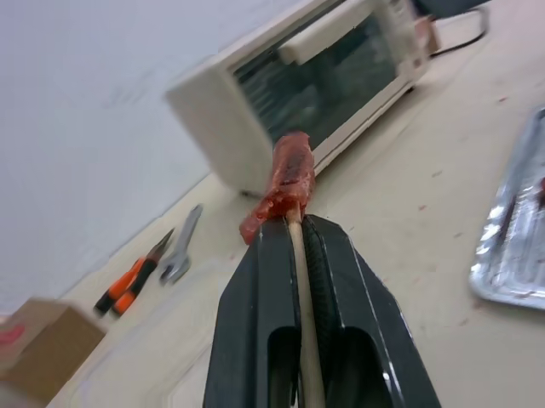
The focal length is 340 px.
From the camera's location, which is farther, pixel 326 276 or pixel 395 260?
pixel 395 260

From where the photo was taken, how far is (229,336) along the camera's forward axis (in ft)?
0.200

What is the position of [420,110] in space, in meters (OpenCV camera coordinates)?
(0.206, -0.132, 0.454)

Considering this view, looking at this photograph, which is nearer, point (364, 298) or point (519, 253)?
point (364, 298)

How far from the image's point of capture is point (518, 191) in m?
0.255

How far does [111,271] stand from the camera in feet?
1.956

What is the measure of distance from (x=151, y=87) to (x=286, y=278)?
0.690m

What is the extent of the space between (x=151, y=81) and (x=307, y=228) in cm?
67.4

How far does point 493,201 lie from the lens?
259 millimetres

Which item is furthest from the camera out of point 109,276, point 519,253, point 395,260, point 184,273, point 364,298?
point 109,276

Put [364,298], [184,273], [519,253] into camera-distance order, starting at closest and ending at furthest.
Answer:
[364,298]
[519,253]
[184,273]

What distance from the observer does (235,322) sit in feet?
0.205

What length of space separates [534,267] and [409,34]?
0.368 meters

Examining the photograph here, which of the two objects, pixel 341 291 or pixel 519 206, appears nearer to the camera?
pixel 341 291

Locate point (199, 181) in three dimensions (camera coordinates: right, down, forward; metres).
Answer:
(-0.149, -0.053, 0.724)

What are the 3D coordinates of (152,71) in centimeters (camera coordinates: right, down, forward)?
(-23.1, -26.7, 66.3)

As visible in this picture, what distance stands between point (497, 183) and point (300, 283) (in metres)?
0.265

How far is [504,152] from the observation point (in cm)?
29.3

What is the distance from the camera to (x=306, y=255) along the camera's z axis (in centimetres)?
8.5

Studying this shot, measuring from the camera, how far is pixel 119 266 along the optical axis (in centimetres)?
59.3

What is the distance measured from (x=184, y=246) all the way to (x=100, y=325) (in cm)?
14.7

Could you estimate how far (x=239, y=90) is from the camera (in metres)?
0.351

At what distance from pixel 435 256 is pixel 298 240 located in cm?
20.5
